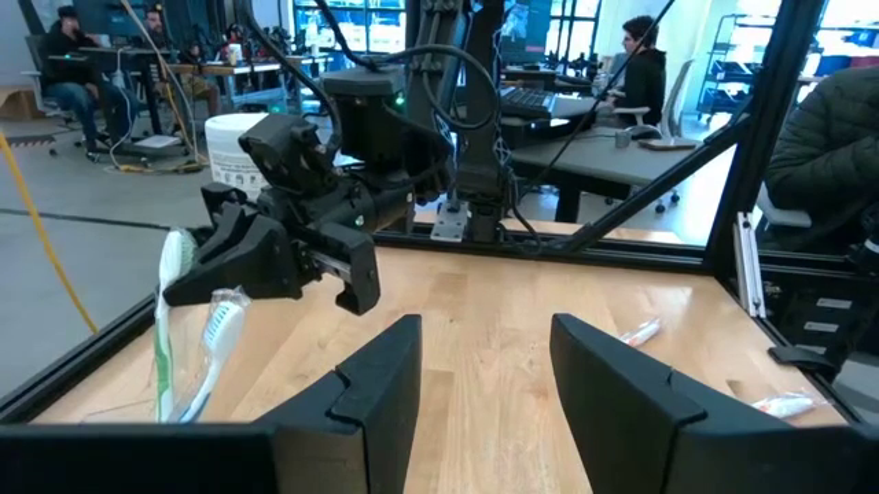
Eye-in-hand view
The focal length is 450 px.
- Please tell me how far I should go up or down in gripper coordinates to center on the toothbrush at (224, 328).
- down 6.2 centimetres
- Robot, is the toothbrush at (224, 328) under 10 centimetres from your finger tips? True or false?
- false
